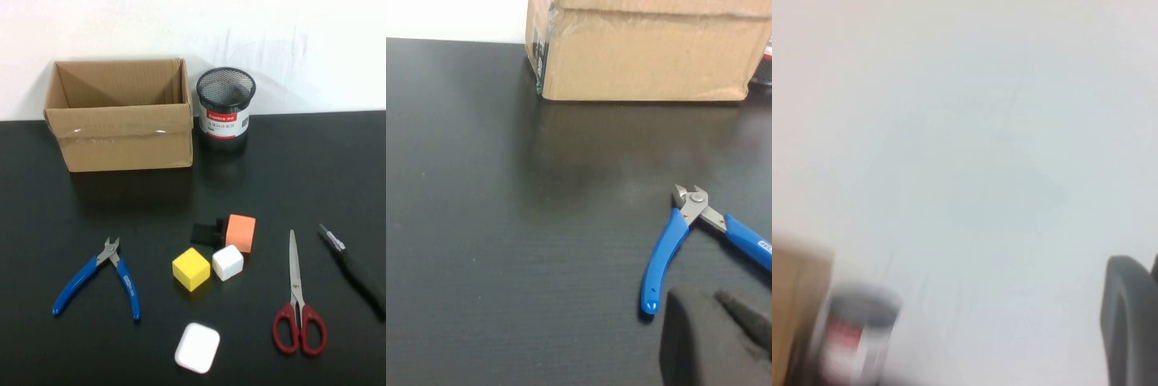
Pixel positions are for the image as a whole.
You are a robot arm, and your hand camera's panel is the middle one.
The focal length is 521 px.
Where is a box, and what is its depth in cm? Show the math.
Location: (649, 52)
Opposite edges: (525, 51), (764, 51)
Size in the image = 764 - 525 = 239 px
True size ≈ 22.6 cm
Distance = focal length × true size / size in the image = 521 × 22.6 / 239 = 49.3 cm
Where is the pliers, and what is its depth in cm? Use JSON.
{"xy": [695, 203], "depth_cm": 35.5}
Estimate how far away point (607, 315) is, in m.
0.282
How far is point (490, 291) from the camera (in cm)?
29.2
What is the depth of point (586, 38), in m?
0.442
